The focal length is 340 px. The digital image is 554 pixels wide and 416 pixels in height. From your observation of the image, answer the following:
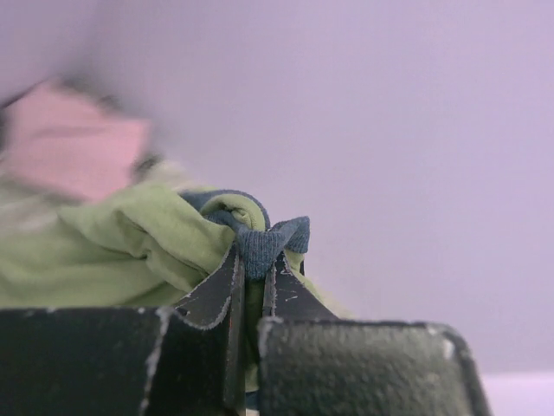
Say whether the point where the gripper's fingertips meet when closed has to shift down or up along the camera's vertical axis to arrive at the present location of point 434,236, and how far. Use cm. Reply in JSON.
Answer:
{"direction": "down", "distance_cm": 3.1}

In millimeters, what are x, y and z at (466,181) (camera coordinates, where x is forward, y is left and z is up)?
(533, -302, 45)

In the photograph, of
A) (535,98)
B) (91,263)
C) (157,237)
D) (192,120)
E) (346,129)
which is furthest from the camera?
(192,120)

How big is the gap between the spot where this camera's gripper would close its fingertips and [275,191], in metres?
0.540

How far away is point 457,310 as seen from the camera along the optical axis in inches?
29.59

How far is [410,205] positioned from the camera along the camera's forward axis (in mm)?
600

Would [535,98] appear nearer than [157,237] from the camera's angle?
No

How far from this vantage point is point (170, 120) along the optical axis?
2.130ft

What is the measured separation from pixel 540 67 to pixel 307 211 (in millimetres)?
423

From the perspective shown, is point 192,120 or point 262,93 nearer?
point 262,93

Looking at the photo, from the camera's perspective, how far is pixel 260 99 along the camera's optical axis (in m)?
0.554

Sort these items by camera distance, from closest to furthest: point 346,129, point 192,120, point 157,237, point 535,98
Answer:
point 157,237, point 535,98, point 346,129, point 192,120

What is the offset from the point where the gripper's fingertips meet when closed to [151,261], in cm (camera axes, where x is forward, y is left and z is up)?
(0.2, 5.0, -0.5)

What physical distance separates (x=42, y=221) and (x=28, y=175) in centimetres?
7.5

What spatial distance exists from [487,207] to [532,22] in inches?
10.89

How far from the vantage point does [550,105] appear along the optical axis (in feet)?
1.392

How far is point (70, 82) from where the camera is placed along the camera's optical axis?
629 mm

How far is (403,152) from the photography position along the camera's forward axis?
0.534 metres

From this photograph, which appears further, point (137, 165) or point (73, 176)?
point (137, 165)

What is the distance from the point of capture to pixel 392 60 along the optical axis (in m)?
0.449

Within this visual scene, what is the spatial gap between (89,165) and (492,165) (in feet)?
2.095

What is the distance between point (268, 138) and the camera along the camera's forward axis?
0.602 meters

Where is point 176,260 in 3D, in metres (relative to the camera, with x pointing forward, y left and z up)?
(0.146, 0.043, -0.022)

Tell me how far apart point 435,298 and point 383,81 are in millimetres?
510

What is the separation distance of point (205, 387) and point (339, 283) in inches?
31.82

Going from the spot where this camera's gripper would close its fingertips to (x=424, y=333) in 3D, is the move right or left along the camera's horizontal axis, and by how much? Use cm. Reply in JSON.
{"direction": "right", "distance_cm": 2.0}

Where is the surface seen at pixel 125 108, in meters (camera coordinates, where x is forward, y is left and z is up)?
(0.666, 0.296, 0.201)
